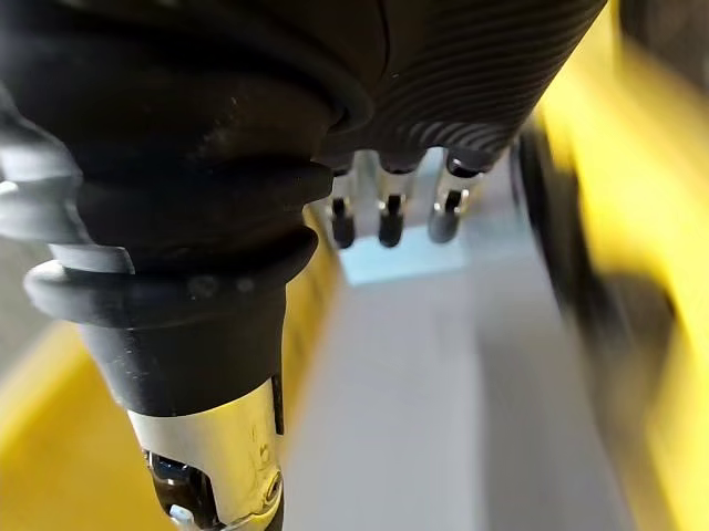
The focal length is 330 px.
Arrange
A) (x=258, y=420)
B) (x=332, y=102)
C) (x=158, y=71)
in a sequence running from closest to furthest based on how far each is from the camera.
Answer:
1. (x=158, y=71)
2. (x=332, y=102)
3. (x=258, y=420)

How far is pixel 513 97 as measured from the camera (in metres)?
0.078

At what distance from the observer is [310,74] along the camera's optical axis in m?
0.054

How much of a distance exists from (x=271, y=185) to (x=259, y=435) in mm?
70

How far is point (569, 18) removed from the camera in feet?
0.210

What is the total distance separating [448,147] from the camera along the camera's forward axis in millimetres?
100

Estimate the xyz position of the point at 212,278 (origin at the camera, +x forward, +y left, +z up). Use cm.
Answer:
(6.3, 2.5, 0.0)

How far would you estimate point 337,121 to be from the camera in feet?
0.230

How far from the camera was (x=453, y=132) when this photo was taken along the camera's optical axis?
0.091 meters

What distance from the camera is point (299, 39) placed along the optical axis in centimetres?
4.6

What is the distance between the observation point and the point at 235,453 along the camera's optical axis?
0.300ft

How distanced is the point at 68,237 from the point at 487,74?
8.4cm

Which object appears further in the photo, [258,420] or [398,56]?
[258,420]

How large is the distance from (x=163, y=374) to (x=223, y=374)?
0.041ft

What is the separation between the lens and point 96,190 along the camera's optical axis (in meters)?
0.049

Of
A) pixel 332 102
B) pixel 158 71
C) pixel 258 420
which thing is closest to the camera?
pixel 158 71

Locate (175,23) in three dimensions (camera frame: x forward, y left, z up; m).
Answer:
(0.040, 0.021, 0.031)

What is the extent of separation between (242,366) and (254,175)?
46mm

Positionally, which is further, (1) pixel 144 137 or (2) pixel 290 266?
(2) pixel 290 266

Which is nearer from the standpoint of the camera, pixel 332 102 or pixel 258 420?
pixel 332 102

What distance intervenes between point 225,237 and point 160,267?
0.042ft

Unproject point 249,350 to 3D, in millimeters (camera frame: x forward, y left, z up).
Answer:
(80, 23, -17)
